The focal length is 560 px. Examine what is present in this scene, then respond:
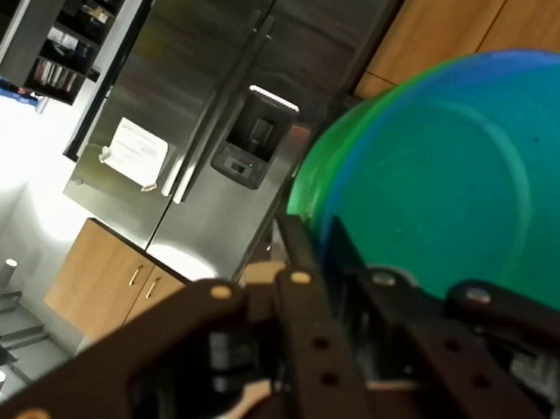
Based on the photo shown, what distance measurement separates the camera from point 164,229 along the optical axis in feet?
8.734

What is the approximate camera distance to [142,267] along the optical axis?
8.783 feet

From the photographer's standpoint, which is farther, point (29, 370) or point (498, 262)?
point (29, 370)

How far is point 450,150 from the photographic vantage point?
0.213m

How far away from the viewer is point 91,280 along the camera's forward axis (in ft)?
8.987

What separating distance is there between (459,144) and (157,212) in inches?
98.93

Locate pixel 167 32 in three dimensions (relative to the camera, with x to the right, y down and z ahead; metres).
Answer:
(-0.502, -0.789, 2.409)

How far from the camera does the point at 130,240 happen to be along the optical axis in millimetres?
2703

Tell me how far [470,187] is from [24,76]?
3940 mm

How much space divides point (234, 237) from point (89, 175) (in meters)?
0.777

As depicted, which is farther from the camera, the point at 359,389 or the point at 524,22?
the point at 524,22

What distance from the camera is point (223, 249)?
2643 millimetres

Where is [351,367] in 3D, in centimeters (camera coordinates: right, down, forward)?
(1.1, 2.5, 9.2)

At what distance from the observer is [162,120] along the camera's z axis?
249.4 centimetres

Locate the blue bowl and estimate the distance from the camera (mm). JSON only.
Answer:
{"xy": [483, 198], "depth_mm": 221}

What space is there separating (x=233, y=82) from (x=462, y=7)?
38.25 inches

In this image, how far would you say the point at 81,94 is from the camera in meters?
4.139

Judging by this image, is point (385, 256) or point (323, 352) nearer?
point (323, 352)
